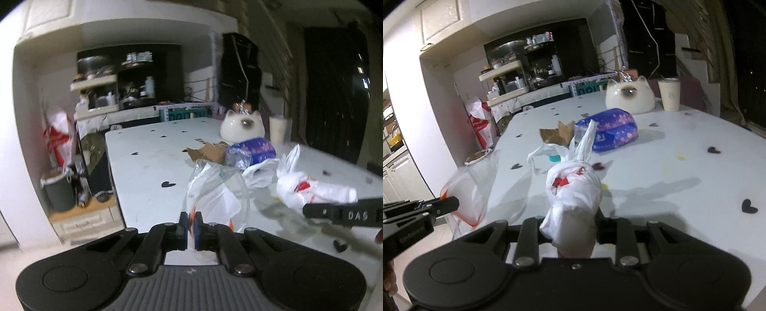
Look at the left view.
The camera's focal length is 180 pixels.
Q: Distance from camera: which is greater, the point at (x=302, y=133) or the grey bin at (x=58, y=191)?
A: point at (x=302, y=133)
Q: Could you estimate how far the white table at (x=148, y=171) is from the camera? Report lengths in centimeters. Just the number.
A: 43.3
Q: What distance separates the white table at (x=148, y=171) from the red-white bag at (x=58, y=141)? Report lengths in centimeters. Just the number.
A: 107.5
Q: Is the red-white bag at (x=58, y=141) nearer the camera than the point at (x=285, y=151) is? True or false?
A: false
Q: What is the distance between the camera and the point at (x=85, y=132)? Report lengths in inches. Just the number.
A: 39.1
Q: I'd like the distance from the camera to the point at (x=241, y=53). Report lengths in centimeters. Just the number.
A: 112.7
